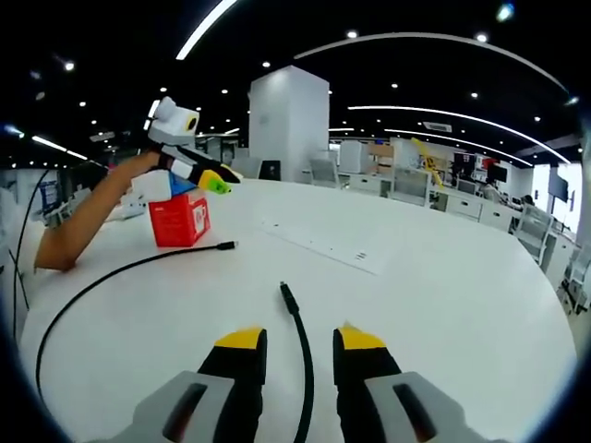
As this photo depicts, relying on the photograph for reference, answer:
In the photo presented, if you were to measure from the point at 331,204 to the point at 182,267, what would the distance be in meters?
0.49

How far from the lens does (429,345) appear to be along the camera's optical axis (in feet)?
0.41

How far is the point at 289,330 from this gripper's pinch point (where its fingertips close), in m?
0.05

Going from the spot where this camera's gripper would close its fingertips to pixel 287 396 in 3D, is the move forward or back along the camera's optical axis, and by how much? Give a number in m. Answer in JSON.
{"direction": "back", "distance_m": 0.029}

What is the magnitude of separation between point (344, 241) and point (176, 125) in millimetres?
345

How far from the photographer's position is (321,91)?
2.63 metres

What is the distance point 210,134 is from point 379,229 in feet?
19.73

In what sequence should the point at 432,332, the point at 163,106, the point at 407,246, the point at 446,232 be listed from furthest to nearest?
1. the point at 446,232
2. the point at 407,246
3. the point at 163,106
4. the point at 432,332

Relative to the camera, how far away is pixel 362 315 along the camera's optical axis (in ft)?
0.58

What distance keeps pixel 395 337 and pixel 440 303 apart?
88 millimetres

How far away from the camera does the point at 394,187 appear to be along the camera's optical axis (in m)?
1.90

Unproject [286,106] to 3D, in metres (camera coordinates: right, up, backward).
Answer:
(-0.155, 1.819, -2.384)

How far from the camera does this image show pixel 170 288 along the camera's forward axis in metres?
0.20

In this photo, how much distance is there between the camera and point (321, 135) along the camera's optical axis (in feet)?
9.41

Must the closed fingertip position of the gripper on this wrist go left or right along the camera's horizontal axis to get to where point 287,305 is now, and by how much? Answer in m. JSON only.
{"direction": "left", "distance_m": 0.020}

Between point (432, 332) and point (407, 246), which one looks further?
point (407, 246)

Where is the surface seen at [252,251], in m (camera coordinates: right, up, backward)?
(-0.071, -0.029, -0.302)

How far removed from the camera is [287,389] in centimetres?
10.4

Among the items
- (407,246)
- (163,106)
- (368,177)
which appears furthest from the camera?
(368,177)

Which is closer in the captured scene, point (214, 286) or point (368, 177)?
point (214, 286)

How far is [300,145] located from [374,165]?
1097 mm

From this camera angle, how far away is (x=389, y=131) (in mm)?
4665

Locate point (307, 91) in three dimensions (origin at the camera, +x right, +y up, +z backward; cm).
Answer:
(14.7, 219.8, -246.2)

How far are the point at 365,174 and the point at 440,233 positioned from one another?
6.130 feet

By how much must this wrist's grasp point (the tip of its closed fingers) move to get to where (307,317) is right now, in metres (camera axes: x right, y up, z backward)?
(-0.002, -0.026, -0.047)

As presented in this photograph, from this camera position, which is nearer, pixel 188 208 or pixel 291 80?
pixel 188 208

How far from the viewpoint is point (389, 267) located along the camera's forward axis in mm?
259
